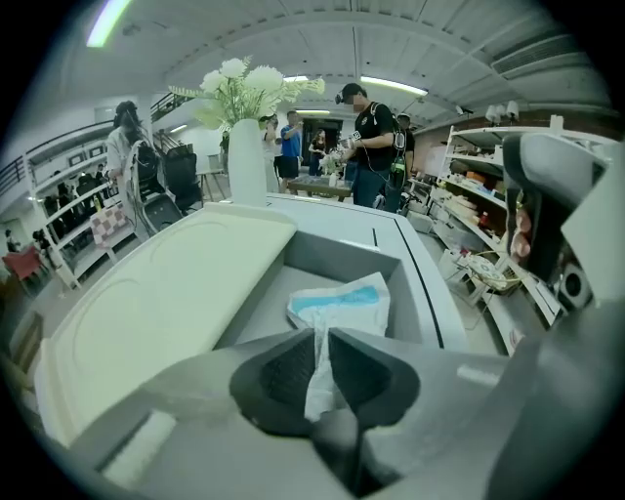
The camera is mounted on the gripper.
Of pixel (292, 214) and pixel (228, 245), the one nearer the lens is pixel (228, 245).
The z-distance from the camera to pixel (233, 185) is 0.245m.
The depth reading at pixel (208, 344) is 0.058m.
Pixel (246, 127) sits 0.194m from the camera.
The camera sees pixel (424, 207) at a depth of 2.276m.
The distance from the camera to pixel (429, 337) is 0.136m.
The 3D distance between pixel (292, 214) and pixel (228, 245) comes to 0.268m.
